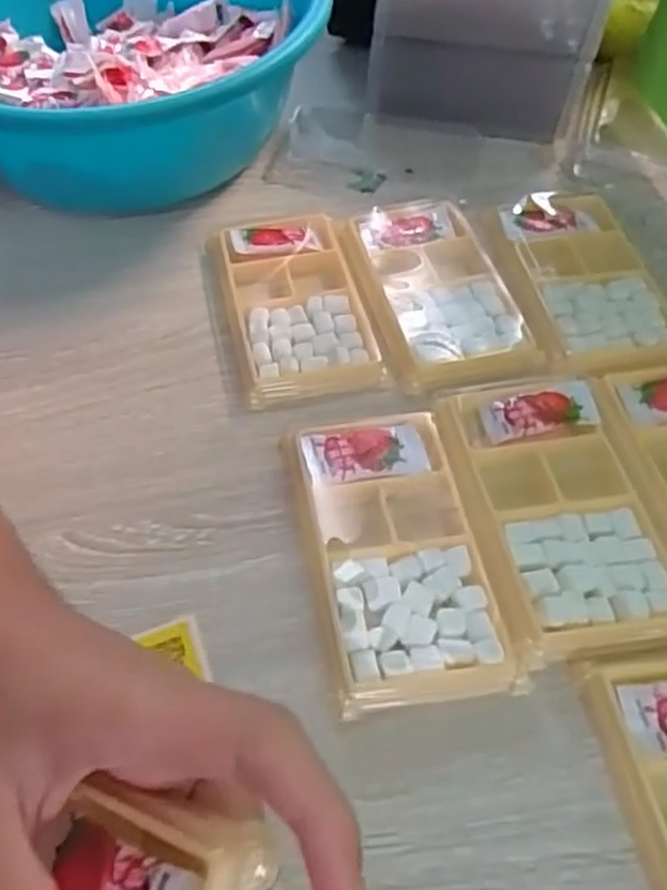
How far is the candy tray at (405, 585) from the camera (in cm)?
34.5
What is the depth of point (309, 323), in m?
0.437
